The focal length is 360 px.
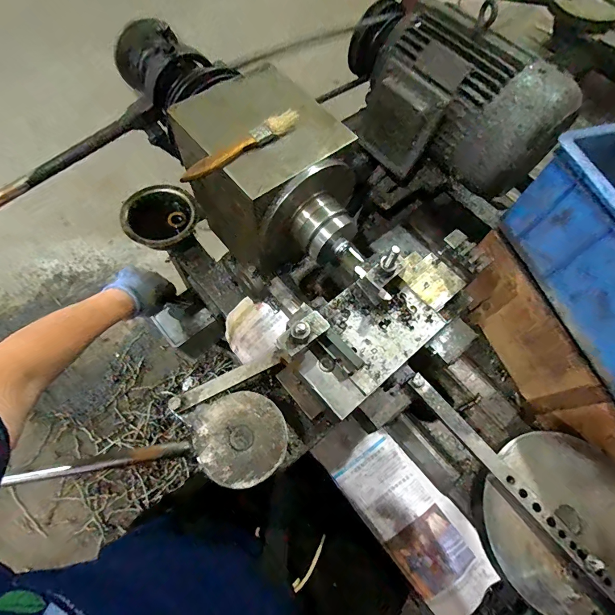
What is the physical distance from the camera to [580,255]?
1.401 ft

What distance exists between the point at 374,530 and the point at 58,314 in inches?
20.07

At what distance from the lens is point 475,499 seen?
0.433 meters

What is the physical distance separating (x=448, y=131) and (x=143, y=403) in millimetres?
1209

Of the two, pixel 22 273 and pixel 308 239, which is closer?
pixel 308 239

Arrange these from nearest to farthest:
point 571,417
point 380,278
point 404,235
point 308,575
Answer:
point 380,278, point 308,575, point 571,417, point 404,235

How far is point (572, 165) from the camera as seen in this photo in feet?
1.308

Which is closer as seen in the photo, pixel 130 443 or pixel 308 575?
pixel 308 575

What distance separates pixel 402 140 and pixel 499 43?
185 mm

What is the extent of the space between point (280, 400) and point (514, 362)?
0.408 metres

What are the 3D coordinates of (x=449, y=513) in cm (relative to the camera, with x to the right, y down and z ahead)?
(19.4, 28.3, 49.1)

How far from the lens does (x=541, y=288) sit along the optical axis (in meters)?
0.487

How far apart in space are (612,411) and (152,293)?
0.695 m

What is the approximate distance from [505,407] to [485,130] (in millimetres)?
401

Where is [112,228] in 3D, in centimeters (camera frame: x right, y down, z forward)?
(-87.8, -35.6, 160.9)

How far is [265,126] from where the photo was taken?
15.69 inches

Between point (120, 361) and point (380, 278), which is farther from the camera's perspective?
point (120, 361)

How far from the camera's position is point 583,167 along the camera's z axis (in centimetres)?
38.9

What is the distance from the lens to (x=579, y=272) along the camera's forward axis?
431mm

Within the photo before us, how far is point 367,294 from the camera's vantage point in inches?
16.96

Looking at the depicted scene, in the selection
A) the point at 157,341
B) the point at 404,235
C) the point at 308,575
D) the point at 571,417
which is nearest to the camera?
the point at 308,575

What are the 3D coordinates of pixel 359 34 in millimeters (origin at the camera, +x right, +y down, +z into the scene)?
(92, -480, 629)

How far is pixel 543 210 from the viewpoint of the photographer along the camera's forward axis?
0.460m
